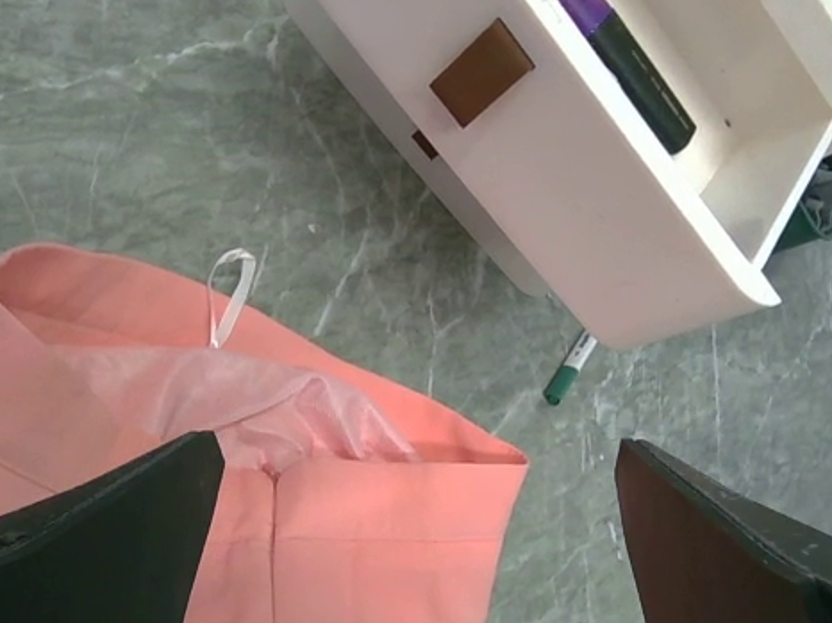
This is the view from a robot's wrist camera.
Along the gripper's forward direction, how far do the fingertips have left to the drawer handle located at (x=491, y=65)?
15.3 centimeters

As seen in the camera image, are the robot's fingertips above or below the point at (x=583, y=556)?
above

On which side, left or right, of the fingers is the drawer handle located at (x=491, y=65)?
right

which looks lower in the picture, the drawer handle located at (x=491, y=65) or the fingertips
the fingertips

